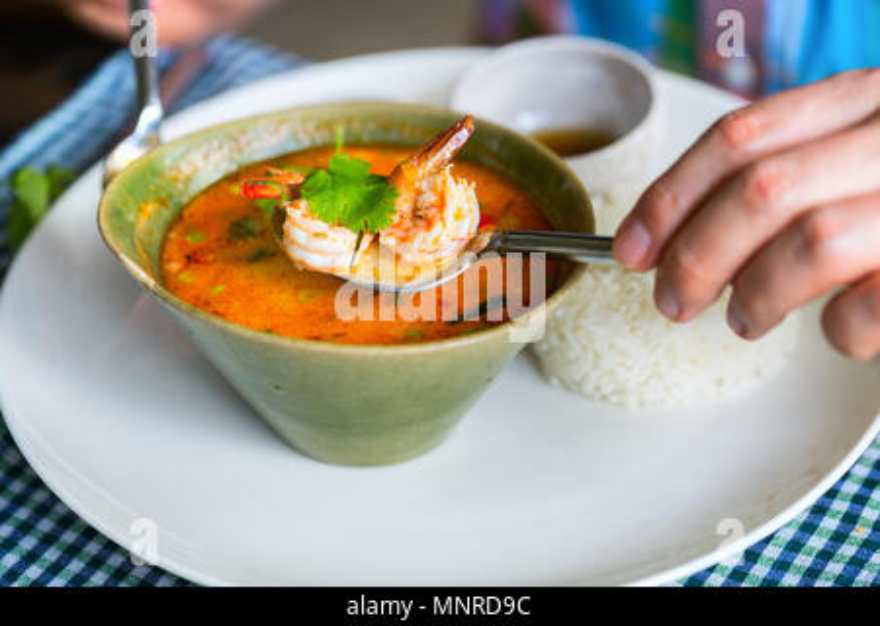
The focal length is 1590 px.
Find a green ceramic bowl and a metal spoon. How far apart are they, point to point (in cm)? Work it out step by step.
Green ceramic bowl: pixel (329, 372), depth ≈ 42.8 cm
Metal spoon: pixel (487, 247), depth ≈ 45.3 cm
Difference across the image ≈ 5.6 cm
Depth difference = 45.3 - 42.8 = 2.5 cm
Total distance = √(difference across the image² + depth difference²) = √(5.6² + 2.5²) = 6.1 cm
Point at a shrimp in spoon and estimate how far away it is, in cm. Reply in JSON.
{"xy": [433, 202], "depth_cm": 44.1}
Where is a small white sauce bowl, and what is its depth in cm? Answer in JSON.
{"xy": [572, 102], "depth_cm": 61.5}
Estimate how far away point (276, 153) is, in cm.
52.3
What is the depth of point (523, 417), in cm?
48.6
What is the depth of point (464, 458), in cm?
47.2
